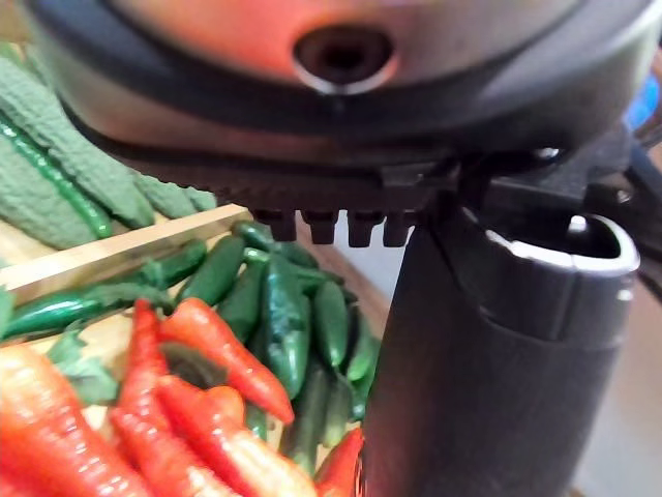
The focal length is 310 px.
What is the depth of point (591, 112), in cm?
4.7
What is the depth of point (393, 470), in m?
0.071
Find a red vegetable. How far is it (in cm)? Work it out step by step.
Position in the image: (197, 326)
Opposite edges: (173, 313), (287, 395)
Span in pixels = √((287 - 173)² + (395 - 313)²) = 140 px
Actual span ≈ 11.9 cm
Distance = focal length · actual span / span in pixels = 310 · 11.9 / 140 = 26.4 cm
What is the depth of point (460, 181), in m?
0.060
